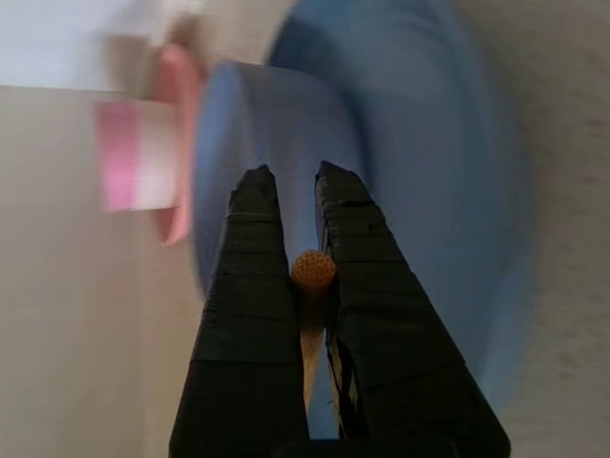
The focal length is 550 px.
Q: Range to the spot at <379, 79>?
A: 224 millimetres
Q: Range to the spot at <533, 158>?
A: 178 millimetres
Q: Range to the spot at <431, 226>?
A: 204 millimetres
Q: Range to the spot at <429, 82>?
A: 203 millimetres
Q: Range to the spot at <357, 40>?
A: 232 millimetres
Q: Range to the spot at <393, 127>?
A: 220 millimetres
